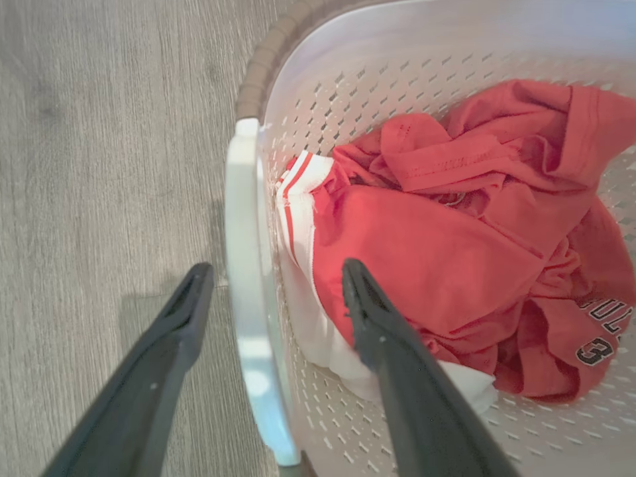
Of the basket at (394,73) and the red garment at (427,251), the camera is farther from the red garment.
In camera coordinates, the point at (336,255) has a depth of 0.205 meters.
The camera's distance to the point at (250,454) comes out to 0.253 meters.
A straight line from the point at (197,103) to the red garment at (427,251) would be 0.218 meters long.
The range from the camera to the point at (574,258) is 0.252 meters.
